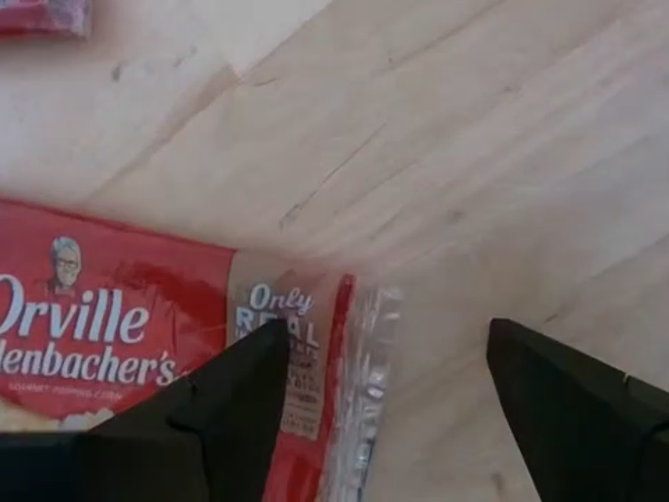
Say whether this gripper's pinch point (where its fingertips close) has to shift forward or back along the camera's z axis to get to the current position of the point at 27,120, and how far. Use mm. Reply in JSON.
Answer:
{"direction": "forward", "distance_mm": 27}

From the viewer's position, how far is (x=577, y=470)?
7.2 centimetres

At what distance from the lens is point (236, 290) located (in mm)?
114

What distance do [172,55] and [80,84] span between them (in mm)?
32

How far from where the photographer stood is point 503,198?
0.093 metres

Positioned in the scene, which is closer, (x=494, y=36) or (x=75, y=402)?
(x=494, y=36)

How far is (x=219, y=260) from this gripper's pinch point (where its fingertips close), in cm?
4.6

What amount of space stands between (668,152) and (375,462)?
91 mm

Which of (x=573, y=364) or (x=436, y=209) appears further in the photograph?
(x=436, y=209)

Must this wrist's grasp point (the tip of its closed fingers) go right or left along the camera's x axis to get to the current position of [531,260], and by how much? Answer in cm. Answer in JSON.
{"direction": "right", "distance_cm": 2.8}

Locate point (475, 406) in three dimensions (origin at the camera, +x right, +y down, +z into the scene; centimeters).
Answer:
(3.2, 3.5, 9.9)

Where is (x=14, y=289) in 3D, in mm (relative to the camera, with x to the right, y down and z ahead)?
(-93, 11, 132)

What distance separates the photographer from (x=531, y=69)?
9.0cm

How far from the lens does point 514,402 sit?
9.2cm

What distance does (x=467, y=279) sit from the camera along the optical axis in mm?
98

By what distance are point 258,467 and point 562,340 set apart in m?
0.065

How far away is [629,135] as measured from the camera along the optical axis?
85mm

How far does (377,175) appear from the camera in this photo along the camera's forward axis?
102 mm

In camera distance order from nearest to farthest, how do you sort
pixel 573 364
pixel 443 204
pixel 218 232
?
pixel 573 364 < pixel 443 204 < pixel 218 232

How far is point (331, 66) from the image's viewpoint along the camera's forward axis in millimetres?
103

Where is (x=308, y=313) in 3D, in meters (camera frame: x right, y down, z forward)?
(-0.006, 0.015, 0.109)

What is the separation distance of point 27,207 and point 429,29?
0.392 feet

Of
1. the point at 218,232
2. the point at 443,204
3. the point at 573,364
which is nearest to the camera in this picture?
the point at 573,364

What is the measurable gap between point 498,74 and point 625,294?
5.1 cm

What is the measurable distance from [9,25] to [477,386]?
15.9 centimetres

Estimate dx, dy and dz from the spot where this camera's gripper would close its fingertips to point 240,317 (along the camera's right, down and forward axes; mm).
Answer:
(-37, -4, 5)

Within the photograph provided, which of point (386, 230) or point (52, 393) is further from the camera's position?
point (52, 393)
